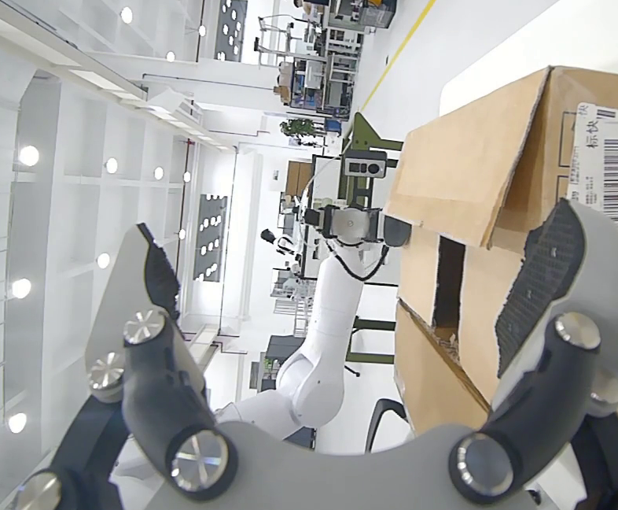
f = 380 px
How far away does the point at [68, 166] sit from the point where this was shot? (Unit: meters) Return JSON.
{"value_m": 5.030}

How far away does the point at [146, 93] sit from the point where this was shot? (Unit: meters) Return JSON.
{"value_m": 5.613}

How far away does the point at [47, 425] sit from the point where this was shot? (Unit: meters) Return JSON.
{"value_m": 5.196}

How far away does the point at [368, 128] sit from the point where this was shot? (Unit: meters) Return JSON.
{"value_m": 1.046}

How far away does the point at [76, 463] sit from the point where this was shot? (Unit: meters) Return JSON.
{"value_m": 0.075}

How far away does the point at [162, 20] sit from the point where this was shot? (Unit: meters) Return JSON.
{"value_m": 5.788}

